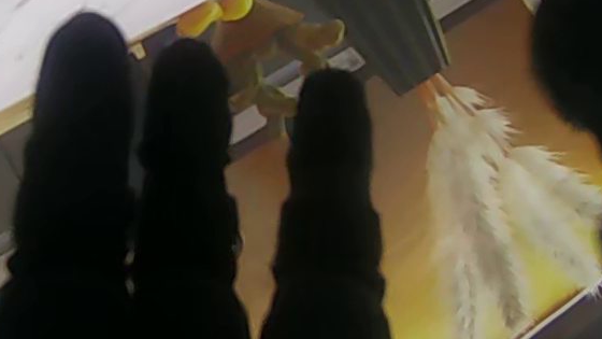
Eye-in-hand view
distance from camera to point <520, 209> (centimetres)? 75.9 cm.
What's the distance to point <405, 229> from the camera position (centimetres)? 73.5 cm.
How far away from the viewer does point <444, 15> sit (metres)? 0.735 m.
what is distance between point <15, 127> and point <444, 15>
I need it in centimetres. 51.8 cm.
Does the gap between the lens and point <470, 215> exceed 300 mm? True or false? True.
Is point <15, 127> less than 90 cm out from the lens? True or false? True.
